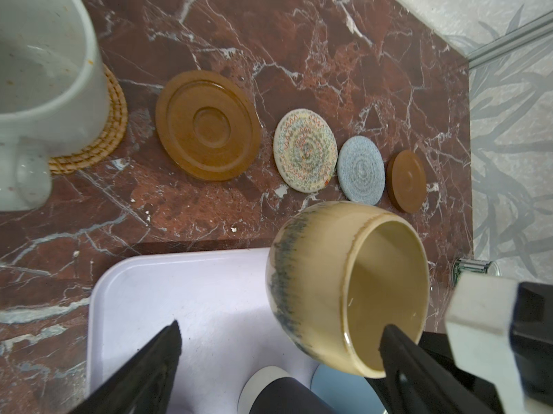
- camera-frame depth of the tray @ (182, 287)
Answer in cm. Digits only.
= 23.3
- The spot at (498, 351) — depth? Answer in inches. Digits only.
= 3.3
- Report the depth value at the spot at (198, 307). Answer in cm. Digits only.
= 24.0
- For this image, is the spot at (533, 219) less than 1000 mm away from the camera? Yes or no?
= yes
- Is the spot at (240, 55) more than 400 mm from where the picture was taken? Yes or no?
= no
